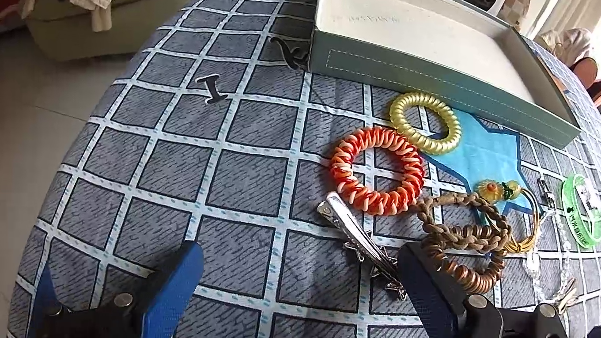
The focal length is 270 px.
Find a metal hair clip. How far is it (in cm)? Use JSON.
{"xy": [334, 207], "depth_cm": 12.7}
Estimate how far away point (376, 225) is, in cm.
13.3
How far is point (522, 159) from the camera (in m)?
0.175
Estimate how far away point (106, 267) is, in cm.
10.6
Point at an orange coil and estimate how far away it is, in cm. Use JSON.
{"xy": [365, 199], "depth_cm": 12.8}
